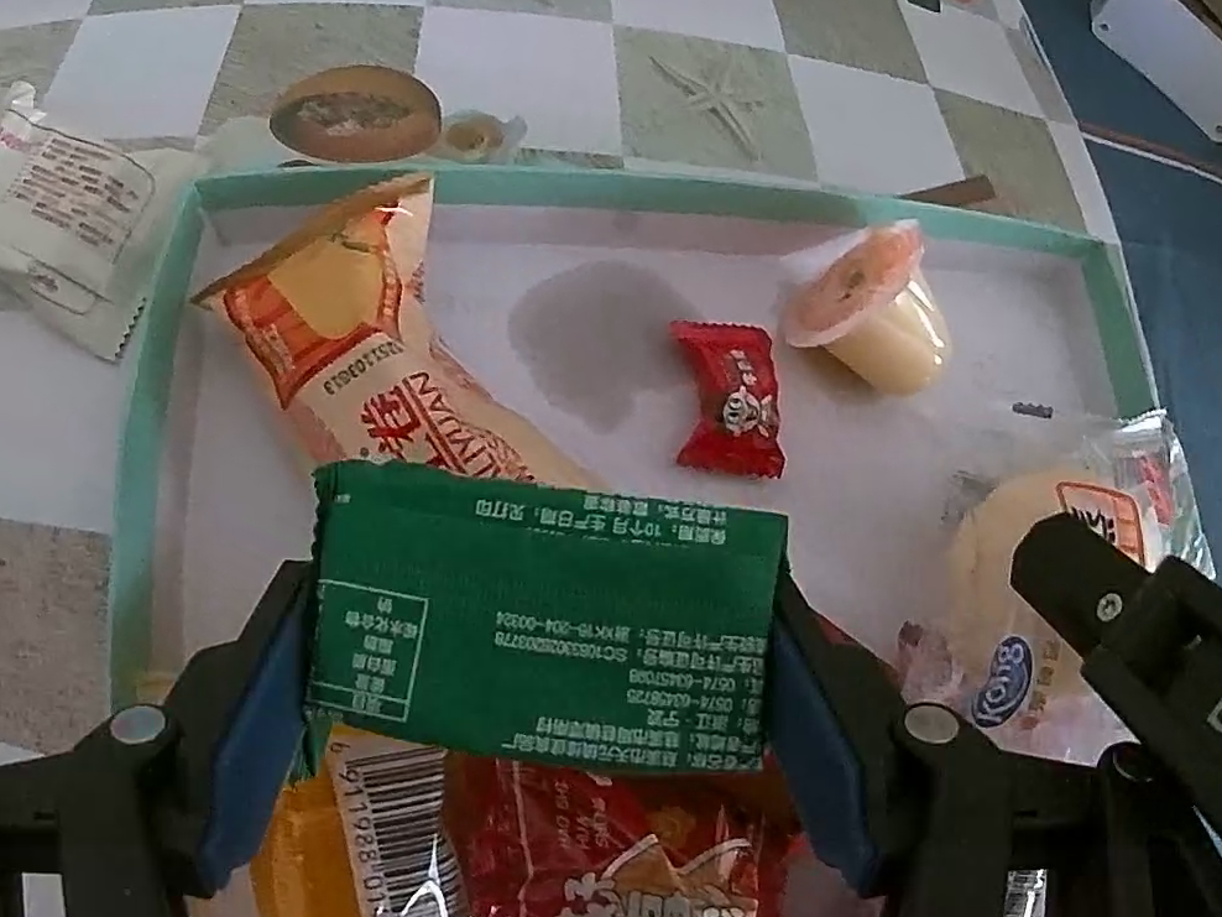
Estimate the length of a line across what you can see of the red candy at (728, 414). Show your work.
Physical span: about 4.1 cm
Opposite edges: (724, 323), (731, 476)
Span in pixels = sqrt((731 - 724)^2 + (476 - 323)^2) = 153 px
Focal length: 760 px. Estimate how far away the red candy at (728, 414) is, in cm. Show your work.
Distance = focal length * physical span / span in pixels = 760 * 4.1 / 153 = 20.4 cm
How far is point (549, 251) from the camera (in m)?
0.209
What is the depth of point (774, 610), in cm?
9.8
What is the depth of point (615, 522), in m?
0.103
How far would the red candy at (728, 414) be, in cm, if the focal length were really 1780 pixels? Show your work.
Distance = focal length * physical span / span in pixels = 1780 * 4.1 / 153 = 47.7 cm
